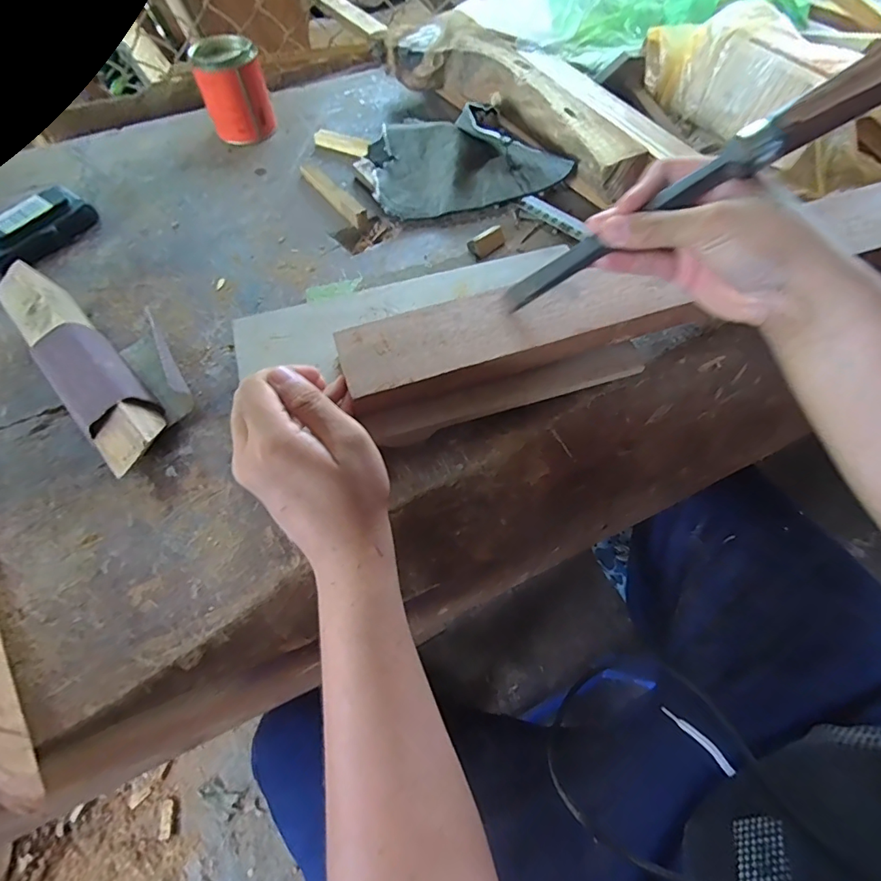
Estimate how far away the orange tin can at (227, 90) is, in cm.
56.4
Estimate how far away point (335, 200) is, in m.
0.512
